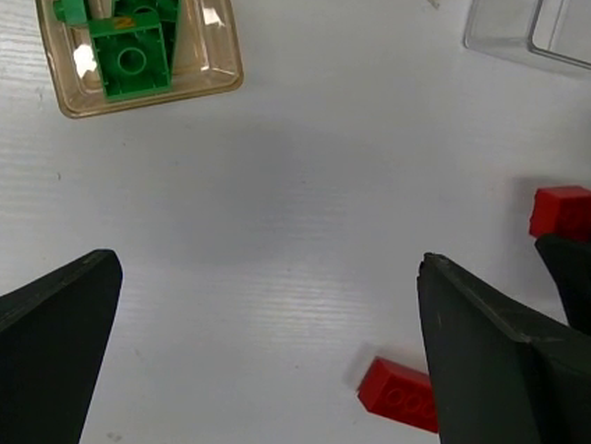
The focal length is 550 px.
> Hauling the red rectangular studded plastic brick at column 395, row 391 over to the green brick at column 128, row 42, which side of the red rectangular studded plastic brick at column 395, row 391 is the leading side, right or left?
left
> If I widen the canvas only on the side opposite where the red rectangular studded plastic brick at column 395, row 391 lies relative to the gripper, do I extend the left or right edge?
left
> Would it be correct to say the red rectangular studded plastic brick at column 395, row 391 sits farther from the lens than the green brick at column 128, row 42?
yes
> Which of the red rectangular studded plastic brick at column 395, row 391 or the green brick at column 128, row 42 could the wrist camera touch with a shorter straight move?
the green brick
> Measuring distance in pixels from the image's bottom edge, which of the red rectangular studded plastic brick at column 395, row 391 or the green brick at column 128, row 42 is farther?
the green brick
